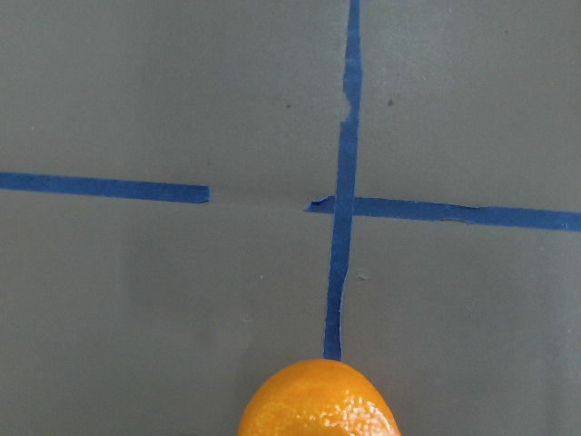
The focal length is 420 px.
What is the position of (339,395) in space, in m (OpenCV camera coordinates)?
(0.020, 0.073, 0.171)

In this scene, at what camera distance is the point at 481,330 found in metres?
0.22

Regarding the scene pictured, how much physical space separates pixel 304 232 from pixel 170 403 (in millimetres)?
116

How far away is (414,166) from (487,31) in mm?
88

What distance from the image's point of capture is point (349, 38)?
0.24m

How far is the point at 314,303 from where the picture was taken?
22.3 cm

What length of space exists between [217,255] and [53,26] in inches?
6.69

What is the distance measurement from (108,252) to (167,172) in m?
0.06

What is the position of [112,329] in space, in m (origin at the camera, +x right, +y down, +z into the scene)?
(-0.097, 0.062, 0.228)

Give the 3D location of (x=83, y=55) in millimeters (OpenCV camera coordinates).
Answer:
(-122, -94, 246)

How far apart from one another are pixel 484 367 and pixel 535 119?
0.14m

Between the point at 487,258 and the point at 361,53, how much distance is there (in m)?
0.13

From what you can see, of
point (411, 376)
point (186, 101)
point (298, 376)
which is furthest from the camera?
point (186, 101)

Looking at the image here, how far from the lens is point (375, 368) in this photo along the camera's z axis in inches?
8.57

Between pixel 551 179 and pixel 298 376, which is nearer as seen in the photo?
pixel 298 376

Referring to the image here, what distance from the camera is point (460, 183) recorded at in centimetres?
22.5

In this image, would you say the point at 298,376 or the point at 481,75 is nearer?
the point at 298,376

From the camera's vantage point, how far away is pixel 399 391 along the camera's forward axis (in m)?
0.22

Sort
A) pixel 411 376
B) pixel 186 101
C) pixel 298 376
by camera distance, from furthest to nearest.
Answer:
pixel 186 101 > pixel 411 376 > pixel 298 376

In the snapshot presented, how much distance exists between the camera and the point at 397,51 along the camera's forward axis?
0.23 metres

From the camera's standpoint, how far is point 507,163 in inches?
8.85

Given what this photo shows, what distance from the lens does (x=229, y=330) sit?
224mm

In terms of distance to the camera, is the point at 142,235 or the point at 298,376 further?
the point at 142,235
